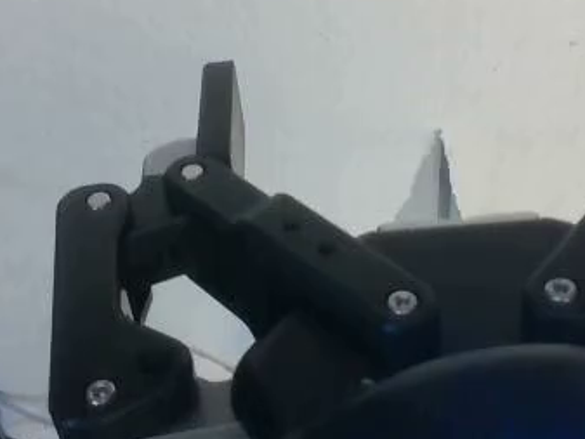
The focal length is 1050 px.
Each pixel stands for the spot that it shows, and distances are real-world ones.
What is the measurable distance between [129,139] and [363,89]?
0.526ft

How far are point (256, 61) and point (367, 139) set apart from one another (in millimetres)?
96

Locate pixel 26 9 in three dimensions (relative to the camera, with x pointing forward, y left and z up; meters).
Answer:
(0.628, 0.157, 0.125)

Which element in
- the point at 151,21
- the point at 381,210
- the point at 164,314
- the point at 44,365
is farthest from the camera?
the point at 44,365

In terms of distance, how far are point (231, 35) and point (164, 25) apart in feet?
0.134

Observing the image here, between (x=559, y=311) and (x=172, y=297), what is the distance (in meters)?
0.696

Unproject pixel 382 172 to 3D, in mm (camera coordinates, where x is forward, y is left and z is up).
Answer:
(719, -62, 32)

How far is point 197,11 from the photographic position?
62.6 cm

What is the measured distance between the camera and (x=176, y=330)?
0.839 meters

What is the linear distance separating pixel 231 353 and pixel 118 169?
0.694 ft

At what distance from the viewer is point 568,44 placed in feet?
2.093

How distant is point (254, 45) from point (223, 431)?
0.514 meters

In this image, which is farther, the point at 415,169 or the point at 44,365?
the point at 44,365

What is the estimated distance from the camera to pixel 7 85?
0.670m

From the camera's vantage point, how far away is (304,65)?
65.3 centimetres

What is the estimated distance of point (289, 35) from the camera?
2.095ft

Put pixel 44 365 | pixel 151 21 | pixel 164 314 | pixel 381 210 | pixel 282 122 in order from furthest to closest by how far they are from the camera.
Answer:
1. pixel 44 365
2. pixel 164 314
3. pixel 381 210
4. pixel 282 122
5. pixel 151 21

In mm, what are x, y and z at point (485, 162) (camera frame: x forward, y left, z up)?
(710, -130, 39)

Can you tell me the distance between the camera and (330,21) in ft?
2.068

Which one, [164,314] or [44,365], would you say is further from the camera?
[44,365]

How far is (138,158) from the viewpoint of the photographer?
0.715 meters

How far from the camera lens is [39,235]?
30.38 inches

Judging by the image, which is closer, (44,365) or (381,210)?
(381,210)
